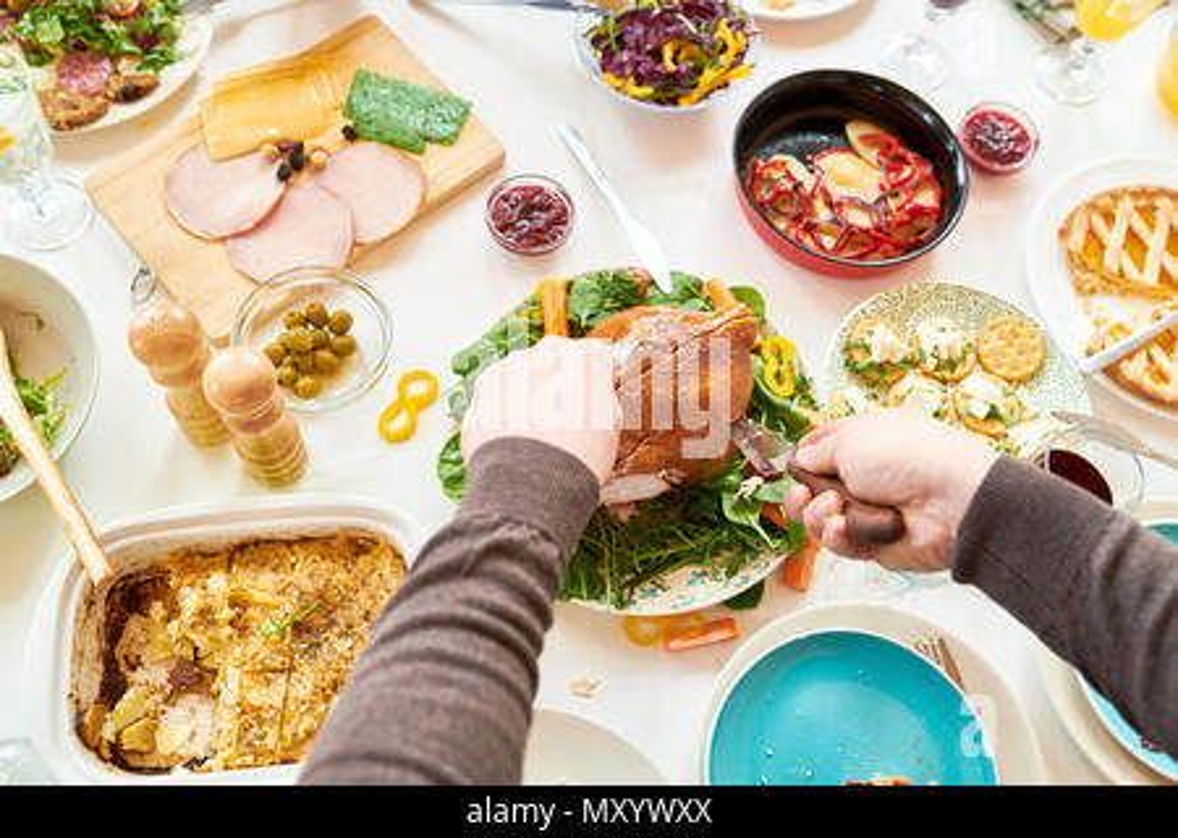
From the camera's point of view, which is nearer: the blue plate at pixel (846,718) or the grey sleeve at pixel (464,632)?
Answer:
the grey sleeve
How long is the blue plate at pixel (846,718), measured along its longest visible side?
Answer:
approximately 212 mm
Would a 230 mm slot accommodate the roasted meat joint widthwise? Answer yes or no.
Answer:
yes
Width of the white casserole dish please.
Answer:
approximately 248 mm
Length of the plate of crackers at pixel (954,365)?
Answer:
approximately 243 mm
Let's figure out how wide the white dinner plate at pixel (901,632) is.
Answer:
approximately 236 mm
